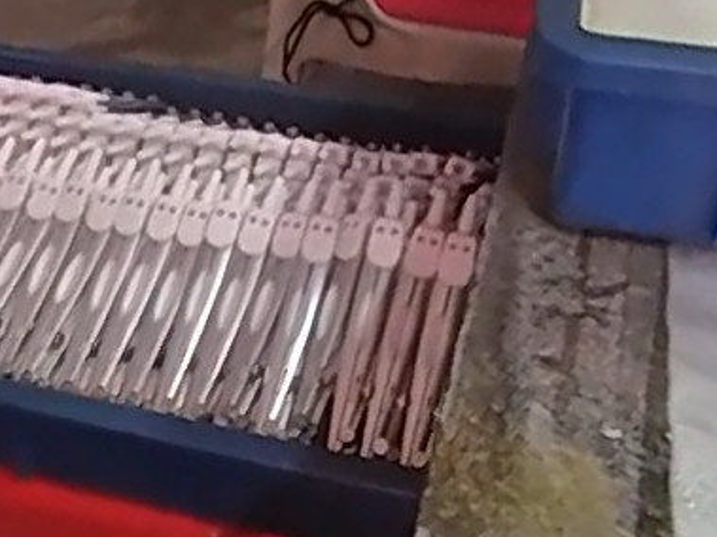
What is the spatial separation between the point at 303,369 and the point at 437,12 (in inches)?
25.72

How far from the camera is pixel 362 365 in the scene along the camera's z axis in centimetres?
46.4

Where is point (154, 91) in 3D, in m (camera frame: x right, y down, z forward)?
(-0.125, -0.108, 0.656)

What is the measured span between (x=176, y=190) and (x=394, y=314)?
0.126 m

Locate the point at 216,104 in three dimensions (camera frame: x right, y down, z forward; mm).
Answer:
(-88, -101, 667)

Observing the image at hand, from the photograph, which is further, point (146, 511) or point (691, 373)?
point (146, 511)

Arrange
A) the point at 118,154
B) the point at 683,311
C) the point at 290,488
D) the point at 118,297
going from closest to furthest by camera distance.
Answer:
the point at 683,311 → the point at 290,488 → the point at 118,297 → the point at 118,154

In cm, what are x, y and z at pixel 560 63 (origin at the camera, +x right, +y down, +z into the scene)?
(5.9, -6.1, 33.7)

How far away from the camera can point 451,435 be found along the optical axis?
31.5 centimetres

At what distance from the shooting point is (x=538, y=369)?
1.108 ft

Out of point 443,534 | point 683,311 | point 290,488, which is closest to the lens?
point 443,534

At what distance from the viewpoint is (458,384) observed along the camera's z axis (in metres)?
0.333

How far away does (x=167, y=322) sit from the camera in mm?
489

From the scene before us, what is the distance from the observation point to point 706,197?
386 millimetres

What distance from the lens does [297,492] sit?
1.448ft

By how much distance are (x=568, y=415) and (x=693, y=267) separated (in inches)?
3.28

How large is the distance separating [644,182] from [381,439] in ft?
0.476

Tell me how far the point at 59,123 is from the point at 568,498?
368 millimetres

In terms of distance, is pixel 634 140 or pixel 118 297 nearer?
pixel 634 140

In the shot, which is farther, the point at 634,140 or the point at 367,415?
the point at 367,415

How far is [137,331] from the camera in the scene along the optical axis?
0.489m

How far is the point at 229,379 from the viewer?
0.470 m

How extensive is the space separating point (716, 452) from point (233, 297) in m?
0.240
